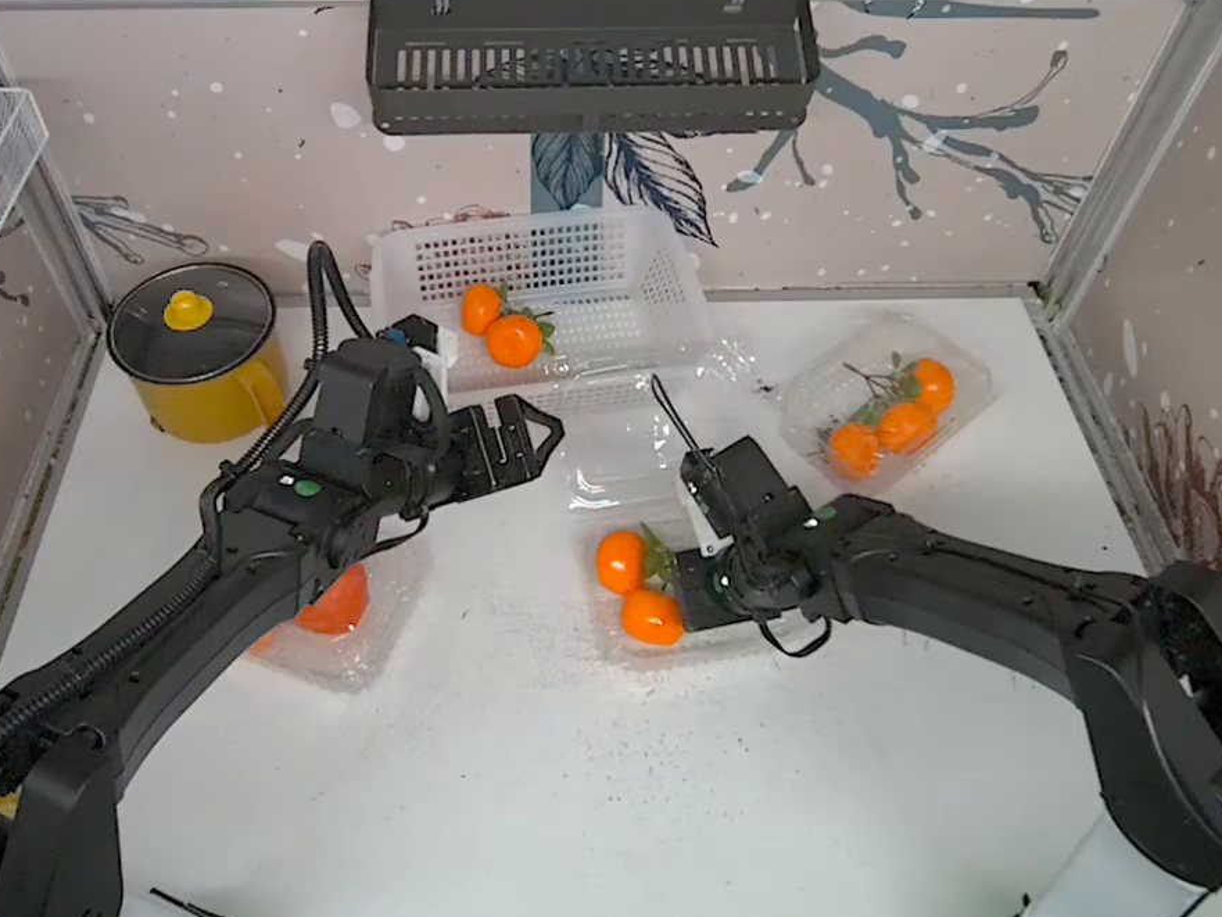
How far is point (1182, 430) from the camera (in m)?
1.033
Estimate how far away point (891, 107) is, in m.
1.091
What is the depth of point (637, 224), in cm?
119.0
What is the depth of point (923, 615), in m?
0.600
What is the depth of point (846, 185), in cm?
116.9
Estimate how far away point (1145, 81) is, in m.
1.050
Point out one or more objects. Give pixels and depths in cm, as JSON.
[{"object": "black hanging wire shelf", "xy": [441, 64], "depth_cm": 95.5}]
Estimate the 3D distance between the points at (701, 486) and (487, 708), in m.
0.312
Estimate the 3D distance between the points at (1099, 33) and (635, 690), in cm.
79.3
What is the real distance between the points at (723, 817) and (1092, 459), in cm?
57.8
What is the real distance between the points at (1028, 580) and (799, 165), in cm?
69.6
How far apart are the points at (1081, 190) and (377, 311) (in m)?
0.819
